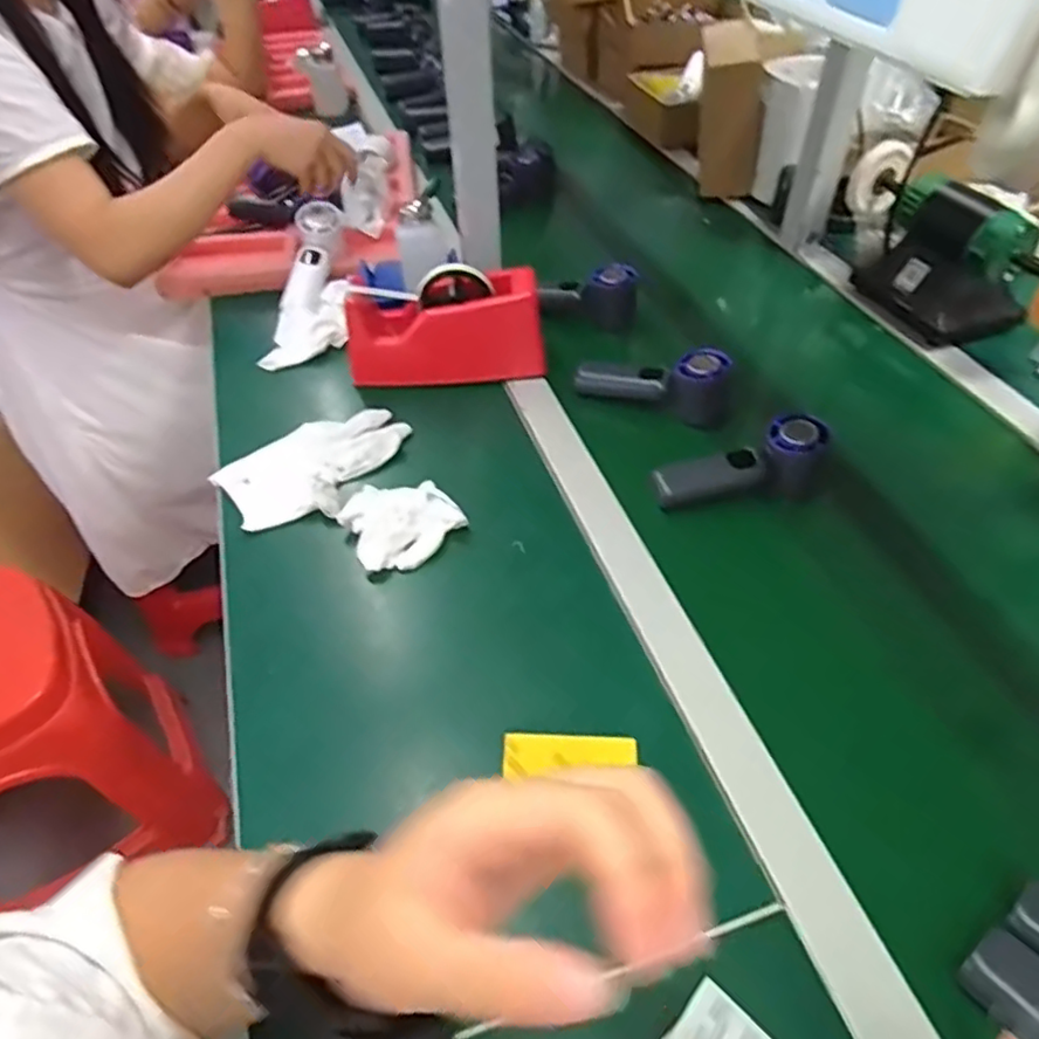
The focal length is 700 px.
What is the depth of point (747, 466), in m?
0.599
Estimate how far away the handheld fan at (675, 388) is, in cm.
69.8
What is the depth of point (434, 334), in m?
0.692
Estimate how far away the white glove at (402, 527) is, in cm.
60.0
